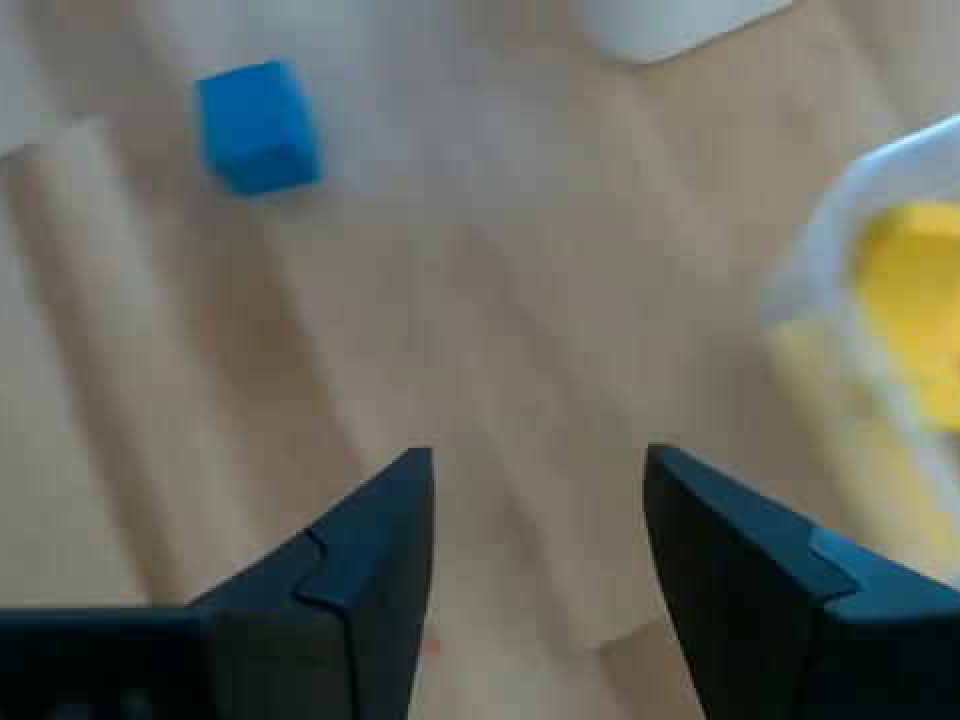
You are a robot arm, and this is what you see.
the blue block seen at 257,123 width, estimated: 3.5 centimetres
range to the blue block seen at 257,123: 20.9 centimetres
